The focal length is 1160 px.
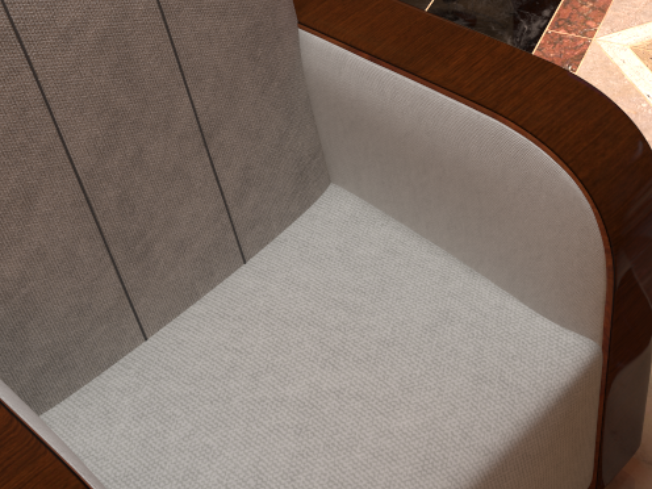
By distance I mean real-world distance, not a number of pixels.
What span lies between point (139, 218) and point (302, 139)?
24 centimetres

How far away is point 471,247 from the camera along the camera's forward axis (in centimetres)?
131

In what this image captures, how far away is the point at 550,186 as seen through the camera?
3.76ft

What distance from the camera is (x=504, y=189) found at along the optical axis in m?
1.20

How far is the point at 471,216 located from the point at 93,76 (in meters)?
0.43

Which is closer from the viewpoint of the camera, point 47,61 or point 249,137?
point 47,61

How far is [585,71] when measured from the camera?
210 centimetres

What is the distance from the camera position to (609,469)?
1461 millimetres

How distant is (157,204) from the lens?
4.05 feet

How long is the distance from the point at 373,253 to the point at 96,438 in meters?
0.37

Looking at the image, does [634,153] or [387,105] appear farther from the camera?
[387,105]

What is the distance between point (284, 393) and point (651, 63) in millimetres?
1197

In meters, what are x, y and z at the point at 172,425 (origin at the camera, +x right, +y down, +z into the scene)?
(-0.15, 0.18, 1.21)

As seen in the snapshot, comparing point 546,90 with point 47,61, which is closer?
point 47,61

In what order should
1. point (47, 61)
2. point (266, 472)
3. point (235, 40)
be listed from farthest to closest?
1. point (235, 40)
2. point (266, 472)
3. point (47, 61)

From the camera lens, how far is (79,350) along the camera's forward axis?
1.25 m

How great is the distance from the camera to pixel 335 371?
1.22m

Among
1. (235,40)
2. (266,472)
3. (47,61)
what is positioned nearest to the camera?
(47,61)

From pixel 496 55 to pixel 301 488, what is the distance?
0.48 m

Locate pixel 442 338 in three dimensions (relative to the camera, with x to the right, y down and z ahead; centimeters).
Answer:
(12, 10, 125)

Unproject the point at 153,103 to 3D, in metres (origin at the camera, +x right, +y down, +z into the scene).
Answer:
(-0.17, -0.14, 1.18)

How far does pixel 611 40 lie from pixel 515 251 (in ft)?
3.44

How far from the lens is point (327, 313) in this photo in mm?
1276
